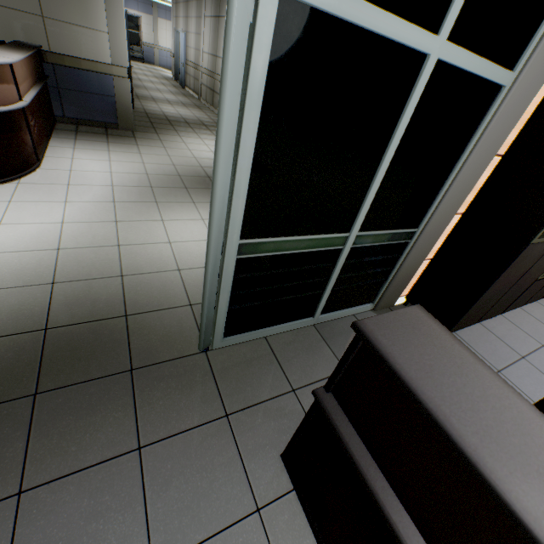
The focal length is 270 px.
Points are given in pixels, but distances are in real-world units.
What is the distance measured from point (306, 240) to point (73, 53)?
6169 mm

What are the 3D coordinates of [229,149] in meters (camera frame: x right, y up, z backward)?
(-0.19, 0.55, -1.21)

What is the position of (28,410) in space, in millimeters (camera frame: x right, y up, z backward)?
(-1359, -771, -1518)

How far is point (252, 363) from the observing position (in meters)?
2.06

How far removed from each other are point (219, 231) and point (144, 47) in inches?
948

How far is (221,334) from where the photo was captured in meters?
2.00

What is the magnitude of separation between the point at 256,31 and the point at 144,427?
198 centimetres

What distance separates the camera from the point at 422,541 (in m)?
0.81

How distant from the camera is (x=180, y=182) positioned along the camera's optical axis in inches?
173

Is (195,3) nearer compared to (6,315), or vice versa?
(6,315)

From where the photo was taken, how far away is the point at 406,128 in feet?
5.20

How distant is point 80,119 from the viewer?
5504 mm

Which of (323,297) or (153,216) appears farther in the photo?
(153,216)

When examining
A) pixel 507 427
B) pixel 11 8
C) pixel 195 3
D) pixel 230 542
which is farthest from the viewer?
pixel 195 3

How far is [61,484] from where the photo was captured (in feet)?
4.30

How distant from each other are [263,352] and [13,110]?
3908 mm

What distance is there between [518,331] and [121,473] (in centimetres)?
402

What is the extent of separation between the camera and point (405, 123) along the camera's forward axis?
152 centimetres

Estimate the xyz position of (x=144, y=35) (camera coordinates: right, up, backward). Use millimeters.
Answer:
(-8431, 15706, -18047)

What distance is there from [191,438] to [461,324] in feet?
8.56

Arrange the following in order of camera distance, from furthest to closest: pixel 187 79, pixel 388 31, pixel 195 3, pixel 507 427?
pixel 187 79 > pixel 195 3 > pixel 388 31 > pixel 507 427

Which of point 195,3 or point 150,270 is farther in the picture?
point 195,3

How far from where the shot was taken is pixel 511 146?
205cm
